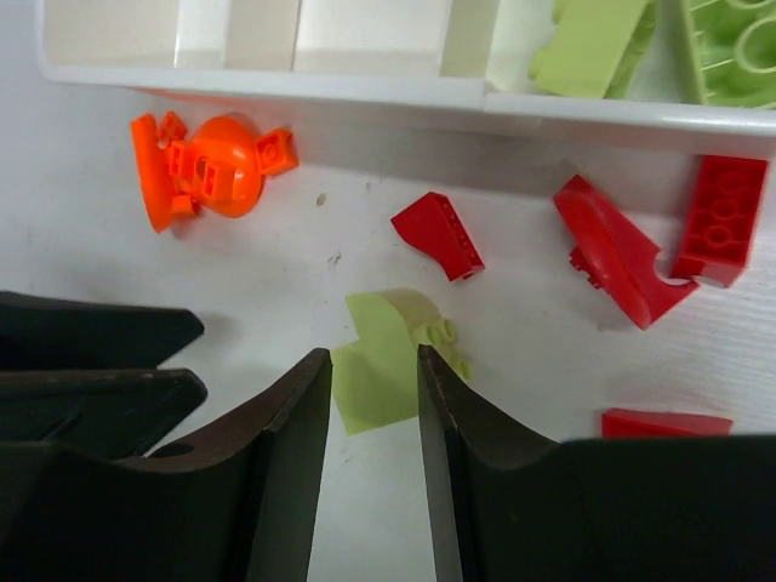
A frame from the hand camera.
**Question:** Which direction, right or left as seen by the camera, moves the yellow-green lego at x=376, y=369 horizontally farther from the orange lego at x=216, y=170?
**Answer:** Right

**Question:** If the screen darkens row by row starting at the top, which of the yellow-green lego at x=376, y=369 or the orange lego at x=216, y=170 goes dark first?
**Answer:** The orange lego

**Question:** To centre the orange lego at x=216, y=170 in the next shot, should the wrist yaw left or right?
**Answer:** Left

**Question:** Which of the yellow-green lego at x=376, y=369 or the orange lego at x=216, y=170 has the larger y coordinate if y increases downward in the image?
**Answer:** The yellow-green lego

